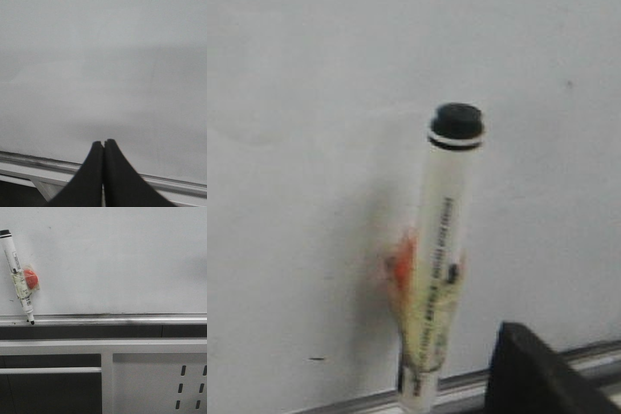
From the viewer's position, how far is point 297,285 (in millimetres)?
188

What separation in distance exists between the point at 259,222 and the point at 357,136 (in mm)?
35

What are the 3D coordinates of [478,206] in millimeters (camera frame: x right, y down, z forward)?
(20, 0, 207)

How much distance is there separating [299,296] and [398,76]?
7.0 cm

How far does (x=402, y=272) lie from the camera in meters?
0.21

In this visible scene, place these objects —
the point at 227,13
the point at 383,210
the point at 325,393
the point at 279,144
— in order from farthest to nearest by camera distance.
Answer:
the point at 325,393 > the point at 383,210 > the point at 279,144 > the point at 227,13

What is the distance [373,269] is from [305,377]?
0.04 metres

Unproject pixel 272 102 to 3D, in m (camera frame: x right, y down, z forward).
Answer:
(-0.035, -0.026, 0.161)

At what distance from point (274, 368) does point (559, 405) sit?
0.424 feet

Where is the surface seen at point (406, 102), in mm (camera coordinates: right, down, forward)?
(-2, -28, 178)

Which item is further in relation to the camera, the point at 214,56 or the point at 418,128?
the point at 418,128

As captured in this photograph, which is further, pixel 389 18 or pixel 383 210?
pixel 383 210

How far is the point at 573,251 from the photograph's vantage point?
9.58 inches

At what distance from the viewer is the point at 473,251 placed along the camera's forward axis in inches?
8.51

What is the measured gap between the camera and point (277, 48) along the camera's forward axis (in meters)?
0.15

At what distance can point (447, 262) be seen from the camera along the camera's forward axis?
0.506 ft

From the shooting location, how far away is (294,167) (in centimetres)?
17.1

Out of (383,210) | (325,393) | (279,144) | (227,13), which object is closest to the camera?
(227,13)

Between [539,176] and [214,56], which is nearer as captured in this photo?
[214,56]

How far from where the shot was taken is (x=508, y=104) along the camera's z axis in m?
0.19

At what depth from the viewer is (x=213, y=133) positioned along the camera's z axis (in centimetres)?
15.7

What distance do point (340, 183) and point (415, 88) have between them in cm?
3.3
